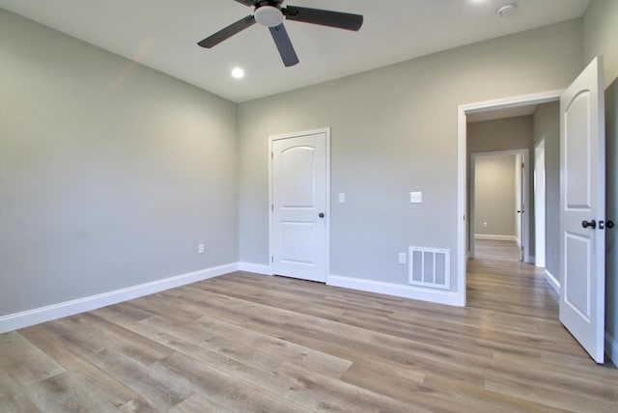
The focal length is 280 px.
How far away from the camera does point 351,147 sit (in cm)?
354

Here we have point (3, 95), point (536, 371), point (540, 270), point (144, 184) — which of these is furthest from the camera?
point (540, 270)

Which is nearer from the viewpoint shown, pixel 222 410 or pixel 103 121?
pixel 222 410

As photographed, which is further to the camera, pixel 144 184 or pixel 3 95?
pixel 144 184

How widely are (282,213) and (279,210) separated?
67 millimetres

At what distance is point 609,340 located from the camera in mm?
1936

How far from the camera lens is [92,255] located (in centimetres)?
286

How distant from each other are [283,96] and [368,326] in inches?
127

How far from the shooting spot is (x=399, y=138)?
10.6 feet

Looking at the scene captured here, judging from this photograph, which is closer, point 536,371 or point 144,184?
point 536,371

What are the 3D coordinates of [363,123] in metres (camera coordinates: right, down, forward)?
(0.66, -1.01, 3.46)

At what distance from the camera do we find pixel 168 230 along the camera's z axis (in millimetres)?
3553

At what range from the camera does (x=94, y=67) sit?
9.38 ft

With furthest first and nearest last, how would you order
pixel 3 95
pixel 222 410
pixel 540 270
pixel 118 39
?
pixel 540 270
pixel 118 39
pixel 3 95
pixel 222 410

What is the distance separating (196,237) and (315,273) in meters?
1.70

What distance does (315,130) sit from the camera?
3.79 metres

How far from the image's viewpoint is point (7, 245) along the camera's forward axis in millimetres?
2346

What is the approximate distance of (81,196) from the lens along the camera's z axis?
2775 millimetres

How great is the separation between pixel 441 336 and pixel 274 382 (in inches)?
54.3

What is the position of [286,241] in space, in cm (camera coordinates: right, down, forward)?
(-33, 51, 410)

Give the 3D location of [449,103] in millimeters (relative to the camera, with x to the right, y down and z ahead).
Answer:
(1460, -1069, 2951)

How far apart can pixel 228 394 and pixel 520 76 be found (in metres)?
3.47

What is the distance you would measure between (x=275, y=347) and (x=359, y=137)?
98.7 inches
